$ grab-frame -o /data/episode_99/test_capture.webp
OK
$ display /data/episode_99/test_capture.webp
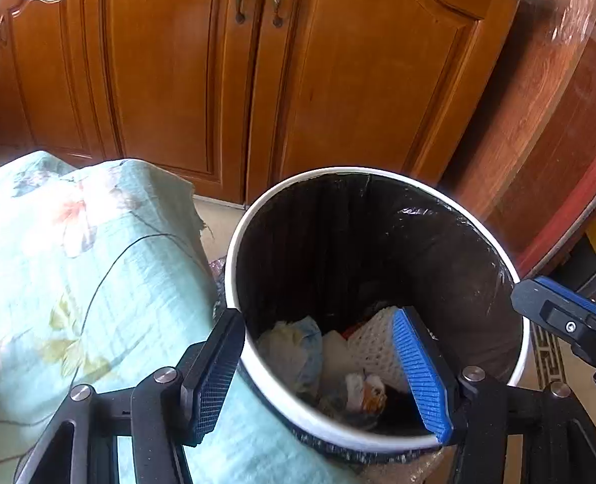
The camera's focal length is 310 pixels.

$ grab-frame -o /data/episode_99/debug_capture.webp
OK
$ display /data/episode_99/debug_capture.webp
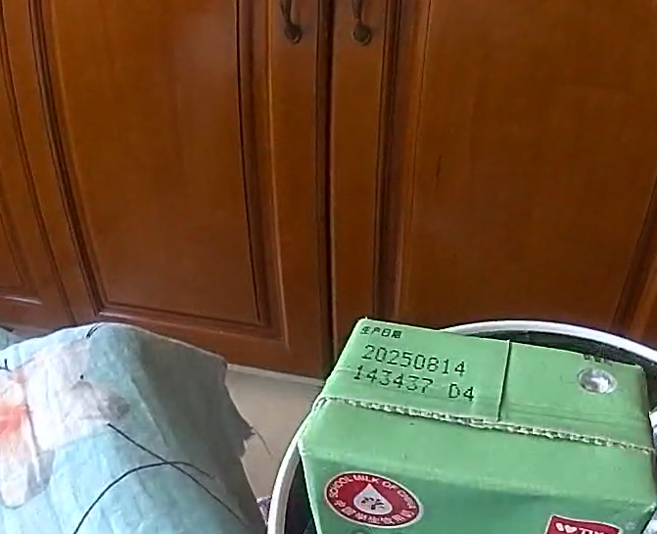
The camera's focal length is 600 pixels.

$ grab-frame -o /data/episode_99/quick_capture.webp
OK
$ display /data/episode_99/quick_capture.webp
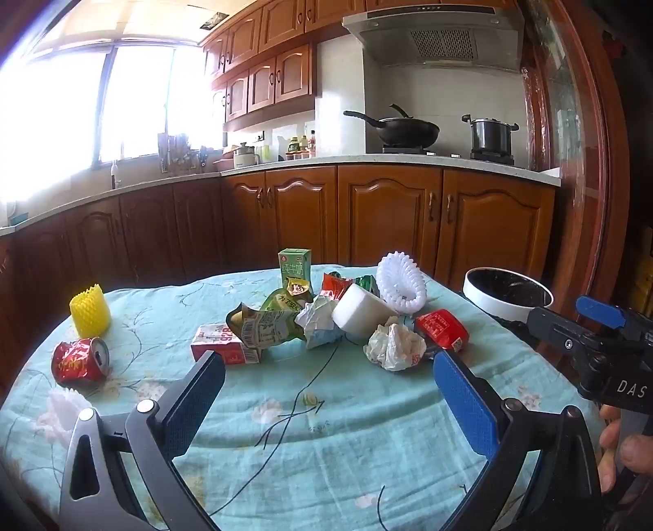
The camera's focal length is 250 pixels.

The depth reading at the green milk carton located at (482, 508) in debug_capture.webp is 74 mm.
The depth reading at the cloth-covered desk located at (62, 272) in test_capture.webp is 179 mm.
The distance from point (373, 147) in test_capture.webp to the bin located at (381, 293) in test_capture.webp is 448 mm.
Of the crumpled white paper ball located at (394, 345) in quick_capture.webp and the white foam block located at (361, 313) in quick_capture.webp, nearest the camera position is the crumpled white paper ball.
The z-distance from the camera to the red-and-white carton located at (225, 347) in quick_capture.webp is 297 mm.
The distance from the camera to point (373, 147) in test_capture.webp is 646 mm.
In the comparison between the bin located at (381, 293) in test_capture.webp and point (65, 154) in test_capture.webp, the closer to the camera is the bin located at (381, 293) in test_capture.webp.
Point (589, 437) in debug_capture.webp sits 75 mm from the camera.
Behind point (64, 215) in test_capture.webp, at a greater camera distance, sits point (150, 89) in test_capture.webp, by 408 mm.
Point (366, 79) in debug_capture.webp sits 609 mm from the camera.
